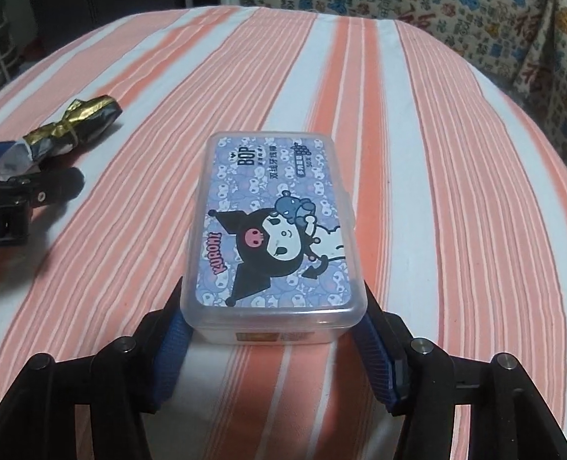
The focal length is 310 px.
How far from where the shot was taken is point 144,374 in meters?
0.068

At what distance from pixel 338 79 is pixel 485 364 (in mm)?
209

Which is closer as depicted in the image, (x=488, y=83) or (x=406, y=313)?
(x=406, y=313)

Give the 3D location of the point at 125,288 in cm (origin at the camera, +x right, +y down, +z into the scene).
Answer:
(-6.4, 2.5, 11.0)

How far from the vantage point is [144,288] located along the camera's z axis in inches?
4.36

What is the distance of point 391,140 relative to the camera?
16.6 centimetres

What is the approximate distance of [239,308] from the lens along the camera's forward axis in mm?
77

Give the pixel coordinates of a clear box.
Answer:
(276,228)

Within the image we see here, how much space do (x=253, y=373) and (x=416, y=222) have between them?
96 mm

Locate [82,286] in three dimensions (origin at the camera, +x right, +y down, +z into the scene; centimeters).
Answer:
(-8.6, 2.6, 10.9)

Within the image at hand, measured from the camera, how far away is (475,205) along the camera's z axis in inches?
5.50

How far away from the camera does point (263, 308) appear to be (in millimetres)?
78

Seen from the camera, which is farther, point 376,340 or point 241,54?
point 241,54

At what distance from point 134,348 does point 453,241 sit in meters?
0.134

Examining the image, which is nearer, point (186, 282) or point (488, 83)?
point (186, 282)

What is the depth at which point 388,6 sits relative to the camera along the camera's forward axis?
2.118ft

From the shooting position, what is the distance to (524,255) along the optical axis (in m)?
0.122
